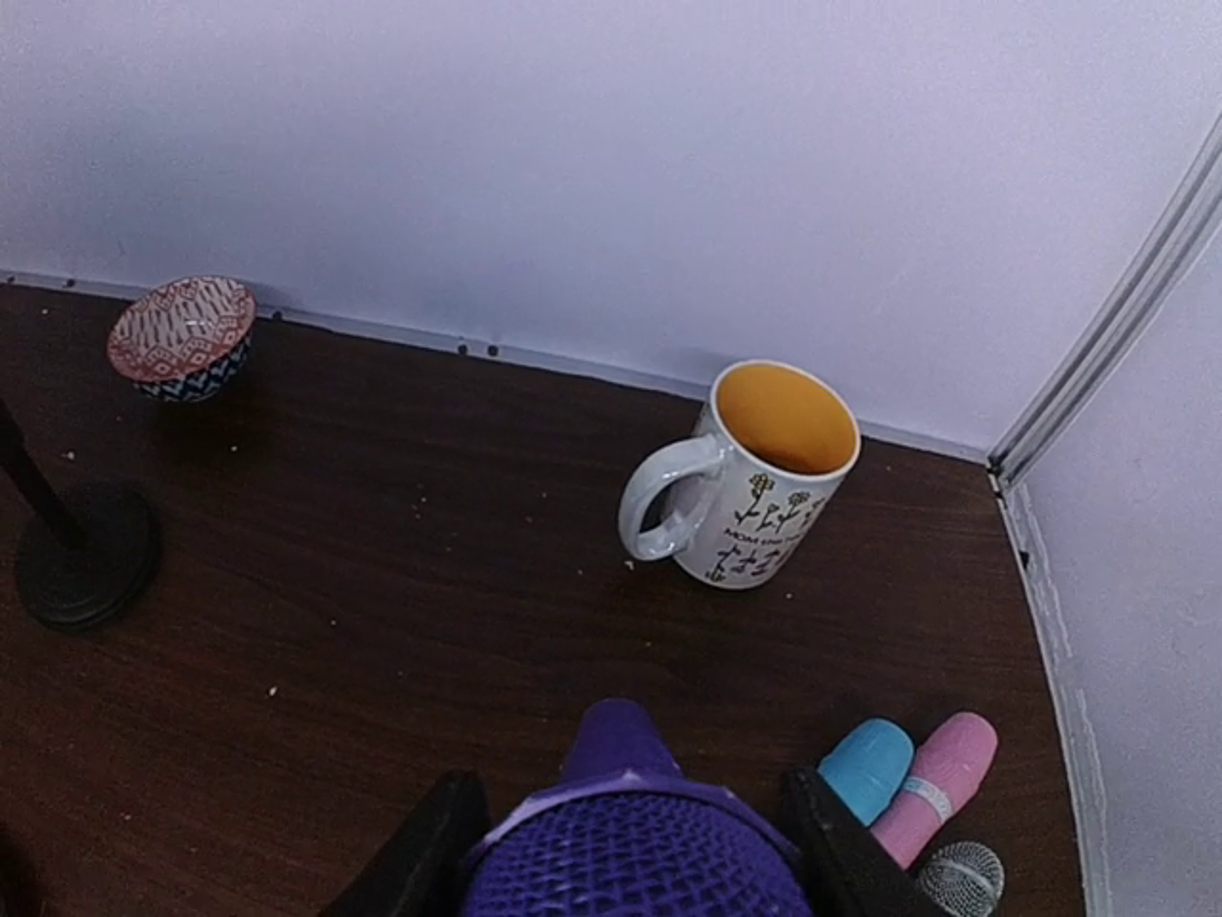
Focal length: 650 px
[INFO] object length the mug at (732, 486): 0.14 meters
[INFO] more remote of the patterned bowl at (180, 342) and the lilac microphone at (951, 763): the patterned bowl
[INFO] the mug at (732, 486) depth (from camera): 0.33 meters
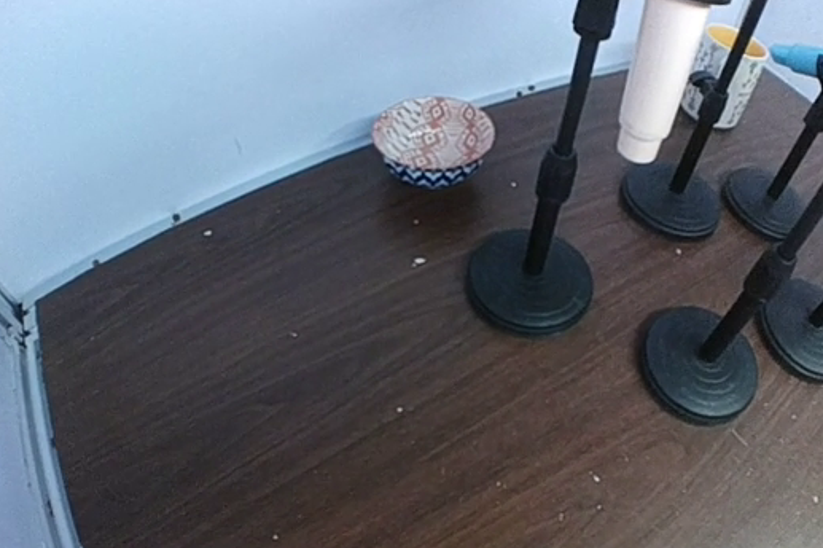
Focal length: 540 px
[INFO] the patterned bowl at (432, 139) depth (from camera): 0.53 meters
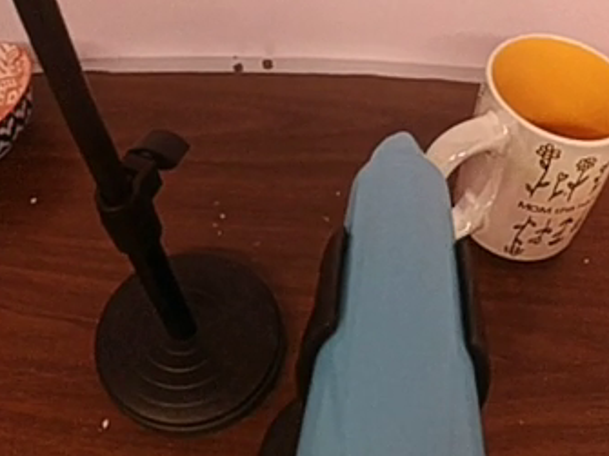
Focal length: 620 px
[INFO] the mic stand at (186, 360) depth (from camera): 0.32 meters
